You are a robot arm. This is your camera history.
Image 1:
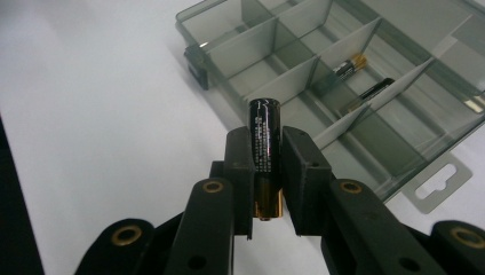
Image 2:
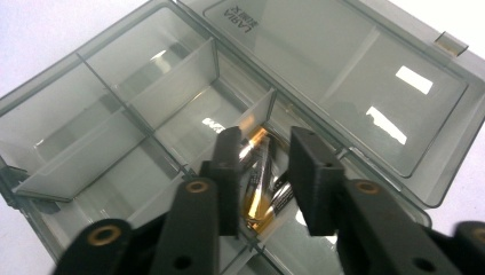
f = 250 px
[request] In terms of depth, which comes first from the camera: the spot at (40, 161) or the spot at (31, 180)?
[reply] the spot at (31, 180)
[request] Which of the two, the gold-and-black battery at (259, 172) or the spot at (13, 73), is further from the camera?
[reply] the spot at (13, 73)
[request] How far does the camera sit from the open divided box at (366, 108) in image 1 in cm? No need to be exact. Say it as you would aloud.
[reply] sixteen centimetres
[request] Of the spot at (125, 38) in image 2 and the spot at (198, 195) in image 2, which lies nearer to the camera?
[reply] the spot at (198, 195) in image 2
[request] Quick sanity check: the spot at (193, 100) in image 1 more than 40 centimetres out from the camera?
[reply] nope
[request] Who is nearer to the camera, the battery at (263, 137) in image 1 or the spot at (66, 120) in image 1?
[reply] the battery at (263, 137) in image 1
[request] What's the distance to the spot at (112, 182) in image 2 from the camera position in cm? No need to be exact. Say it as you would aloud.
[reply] sixteen centimetres
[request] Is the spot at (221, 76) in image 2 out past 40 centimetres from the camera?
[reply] nope
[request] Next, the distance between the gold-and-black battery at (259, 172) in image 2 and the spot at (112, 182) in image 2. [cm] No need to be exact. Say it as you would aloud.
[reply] nine centimetres
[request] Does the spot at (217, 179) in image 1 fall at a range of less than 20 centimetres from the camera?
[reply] yep
